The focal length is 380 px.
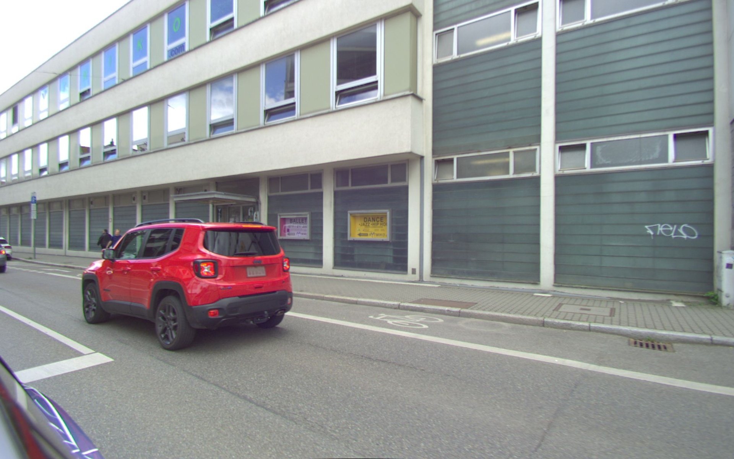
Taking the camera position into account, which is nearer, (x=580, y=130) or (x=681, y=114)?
(x=681, y=114)

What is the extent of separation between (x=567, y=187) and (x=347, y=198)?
260 inches

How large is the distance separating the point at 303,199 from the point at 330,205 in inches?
56.1

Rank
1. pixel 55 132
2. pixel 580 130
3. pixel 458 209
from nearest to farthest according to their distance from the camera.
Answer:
pixel 580 130
pixel 458 209
pixel 55 132

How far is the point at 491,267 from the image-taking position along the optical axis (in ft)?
33.7

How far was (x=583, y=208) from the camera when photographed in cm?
900

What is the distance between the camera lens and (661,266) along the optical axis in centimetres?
822

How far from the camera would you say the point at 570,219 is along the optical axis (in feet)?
30.0

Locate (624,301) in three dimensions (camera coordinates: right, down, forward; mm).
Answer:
(5378, 1458, 7782)

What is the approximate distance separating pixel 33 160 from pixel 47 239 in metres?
5.84

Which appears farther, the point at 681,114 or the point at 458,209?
the point at 458,209

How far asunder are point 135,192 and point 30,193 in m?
14.2

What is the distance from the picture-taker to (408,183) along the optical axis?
11.6m

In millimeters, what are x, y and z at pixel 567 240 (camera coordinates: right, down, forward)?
(4958, 277, 9160)

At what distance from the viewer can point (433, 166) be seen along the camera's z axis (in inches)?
438

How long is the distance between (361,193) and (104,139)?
1788 centimetres

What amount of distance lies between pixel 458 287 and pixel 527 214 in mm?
2521

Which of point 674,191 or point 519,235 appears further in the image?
point 519,235

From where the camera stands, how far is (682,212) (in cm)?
799

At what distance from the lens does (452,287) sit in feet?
32.2

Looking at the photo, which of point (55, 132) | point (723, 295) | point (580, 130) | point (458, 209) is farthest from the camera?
point (55, 132)

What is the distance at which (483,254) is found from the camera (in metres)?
10.4

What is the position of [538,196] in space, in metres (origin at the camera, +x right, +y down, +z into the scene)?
(4.41, -0.77, 9.52)
